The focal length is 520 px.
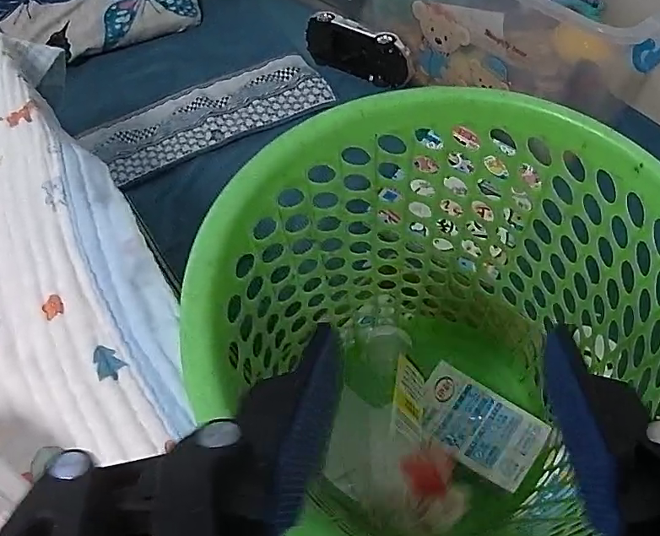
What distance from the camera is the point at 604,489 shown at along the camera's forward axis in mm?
69

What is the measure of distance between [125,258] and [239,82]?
63.0 cm

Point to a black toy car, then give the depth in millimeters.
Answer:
(359, 44), 732 millimeters

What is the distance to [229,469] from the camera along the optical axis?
77 mm

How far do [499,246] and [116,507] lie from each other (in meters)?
0.329

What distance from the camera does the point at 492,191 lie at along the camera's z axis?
324 millimetres

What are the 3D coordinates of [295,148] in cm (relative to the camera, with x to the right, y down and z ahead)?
(-1.8, -6.0, 25.8)

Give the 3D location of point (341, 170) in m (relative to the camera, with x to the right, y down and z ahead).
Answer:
(0.006, -0.054, 0.287)

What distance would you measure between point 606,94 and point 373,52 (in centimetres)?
34.6

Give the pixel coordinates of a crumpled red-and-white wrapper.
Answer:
(430,484)

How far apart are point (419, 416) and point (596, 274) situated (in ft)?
0.512

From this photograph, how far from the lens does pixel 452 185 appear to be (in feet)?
1.064

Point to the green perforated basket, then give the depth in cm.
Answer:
(439, 104), 28.0 cm

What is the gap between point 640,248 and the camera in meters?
0.270

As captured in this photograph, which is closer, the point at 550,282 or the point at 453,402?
the point at 550,282

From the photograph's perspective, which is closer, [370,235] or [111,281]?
[111,281]

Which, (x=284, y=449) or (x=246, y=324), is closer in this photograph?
(x=284, y=449)

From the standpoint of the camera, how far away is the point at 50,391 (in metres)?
0.196

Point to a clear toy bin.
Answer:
(608, 27)

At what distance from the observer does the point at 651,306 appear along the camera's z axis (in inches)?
10.60

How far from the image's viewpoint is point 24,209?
0.253 meters
